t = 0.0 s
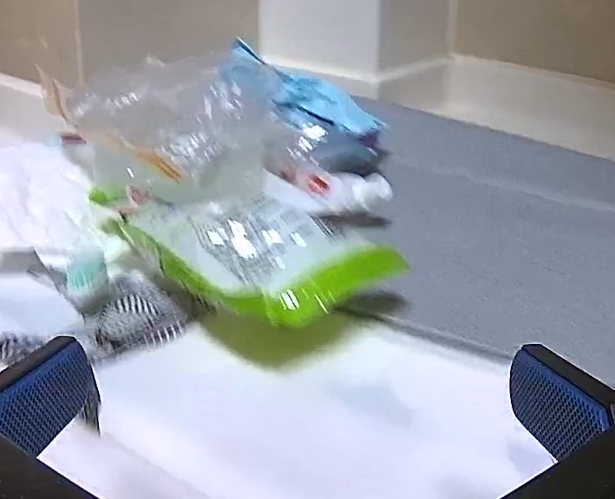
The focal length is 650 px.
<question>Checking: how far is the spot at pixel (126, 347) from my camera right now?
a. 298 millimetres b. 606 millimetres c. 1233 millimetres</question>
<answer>a</answer>
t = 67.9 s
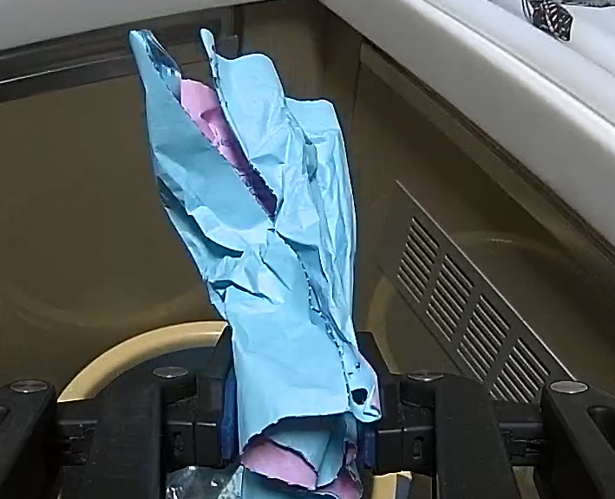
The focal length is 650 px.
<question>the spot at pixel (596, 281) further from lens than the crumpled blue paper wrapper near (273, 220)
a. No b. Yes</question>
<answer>b</answer>
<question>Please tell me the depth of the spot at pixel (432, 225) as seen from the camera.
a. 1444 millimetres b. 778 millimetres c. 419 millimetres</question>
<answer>c</answer>
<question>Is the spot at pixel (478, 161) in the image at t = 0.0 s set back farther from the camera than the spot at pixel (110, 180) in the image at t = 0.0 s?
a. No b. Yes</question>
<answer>b</answer>
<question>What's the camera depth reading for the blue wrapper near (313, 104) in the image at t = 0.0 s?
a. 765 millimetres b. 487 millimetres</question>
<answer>b</answer>
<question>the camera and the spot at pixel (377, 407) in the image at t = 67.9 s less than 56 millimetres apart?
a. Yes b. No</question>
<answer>b</answer>
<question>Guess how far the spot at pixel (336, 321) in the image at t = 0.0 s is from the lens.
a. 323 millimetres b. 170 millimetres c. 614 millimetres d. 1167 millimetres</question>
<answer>a</answer>
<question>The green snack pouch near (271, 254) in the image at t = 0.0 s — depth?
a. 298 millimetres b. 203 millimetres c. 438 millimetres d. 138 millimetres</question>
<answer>a</answer>
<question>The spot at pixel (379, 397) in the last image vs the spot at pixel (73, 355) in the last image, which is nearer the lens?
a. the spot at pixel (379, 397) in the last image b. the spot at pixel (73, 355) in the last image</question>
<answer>a</answer>
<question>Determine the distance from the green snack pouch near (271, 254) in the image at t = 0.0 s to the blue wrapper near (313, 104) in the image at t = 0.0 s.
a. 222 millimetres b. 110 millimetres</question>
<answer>a</answer>
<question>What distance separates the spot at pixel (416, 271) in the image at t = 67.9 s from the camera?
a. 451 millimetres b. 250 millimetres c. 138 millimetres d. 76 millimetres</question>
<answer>a</answer>
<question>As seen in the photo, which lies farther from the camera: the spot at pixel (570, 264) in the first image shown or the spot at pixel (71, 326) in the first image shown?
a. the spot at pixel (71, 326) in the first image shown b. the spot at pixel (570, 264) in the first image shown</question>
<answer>b</answer>
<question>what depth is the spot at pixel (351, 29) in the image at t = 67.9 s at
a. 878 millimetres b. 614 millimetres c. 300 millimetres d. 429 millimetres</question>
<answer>d</answer>
